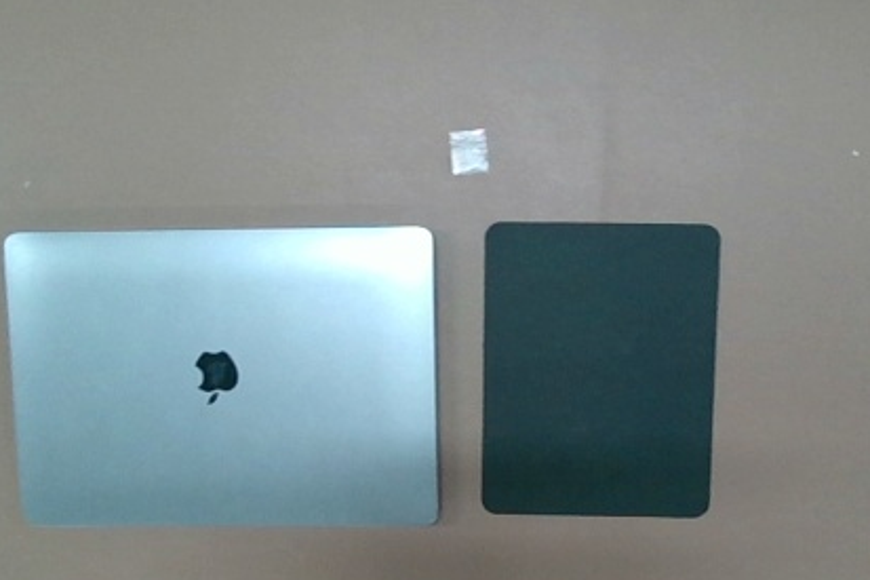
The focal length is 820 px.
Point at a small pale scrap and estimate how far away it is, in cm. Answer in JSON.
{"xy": [468, 144], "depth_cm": 56.5}
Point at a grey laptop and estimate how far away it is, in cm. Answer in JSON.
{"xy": [211, 376], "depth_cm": 57.8}
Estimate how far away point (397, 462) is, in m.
0.581
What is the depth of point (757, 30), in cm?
55.0
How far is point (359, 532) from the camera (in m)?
0.596
